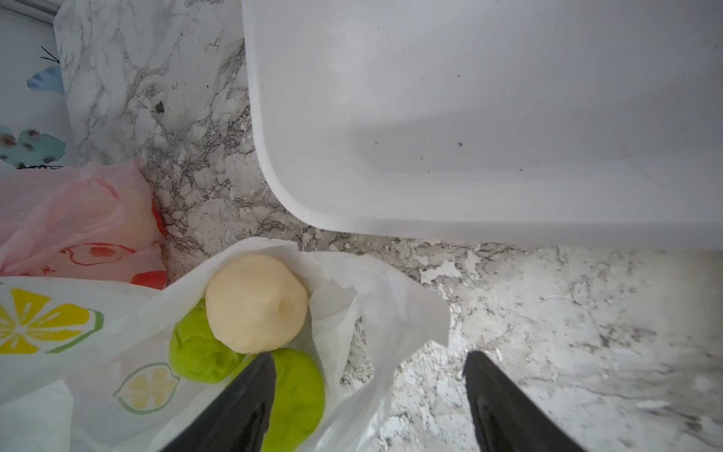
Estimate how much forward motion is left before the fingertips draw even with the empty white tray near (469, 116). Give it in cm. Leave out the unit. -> 10.0
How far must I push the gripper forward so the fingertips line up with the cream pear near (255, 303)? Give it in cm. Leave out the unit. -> 6.3
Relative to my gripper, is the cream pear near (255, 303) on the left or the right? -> left
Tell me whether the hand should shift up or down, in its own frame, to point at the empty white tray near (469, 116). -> up
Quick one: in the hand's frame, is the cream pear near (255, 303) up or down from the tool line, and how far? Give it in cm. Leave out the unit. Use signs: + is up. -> -2.9
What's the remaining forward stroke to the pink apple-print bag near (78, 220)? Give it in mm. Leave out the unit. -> 160
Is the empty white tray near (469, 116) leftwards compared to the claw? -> no
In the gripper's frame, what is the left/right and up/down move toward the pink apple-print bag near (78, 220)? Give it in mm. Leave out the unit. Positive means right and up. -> (-285, -20)
